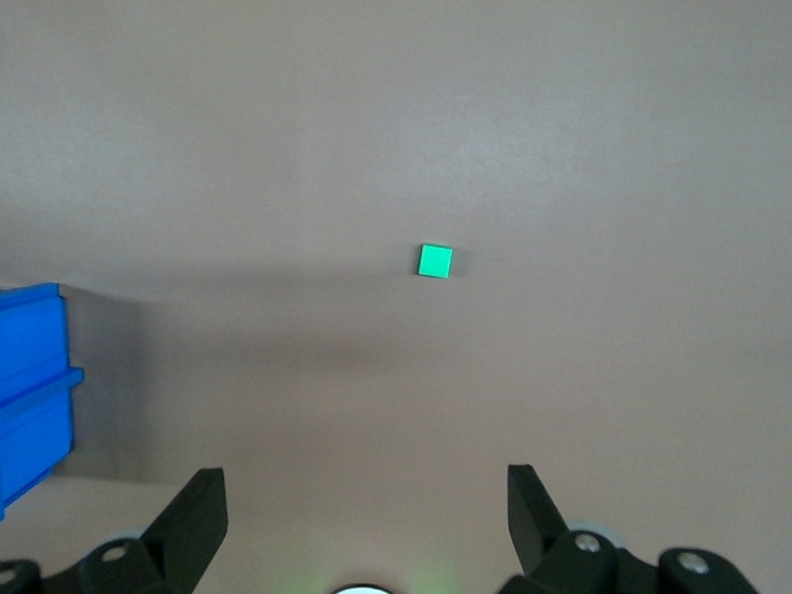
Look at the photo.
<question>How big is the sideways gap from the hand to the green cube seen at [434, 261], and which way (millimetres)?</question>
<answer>58 to the right</answer>
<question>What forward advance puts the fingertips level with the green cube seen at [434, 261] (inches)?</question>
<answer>16.6</answer>
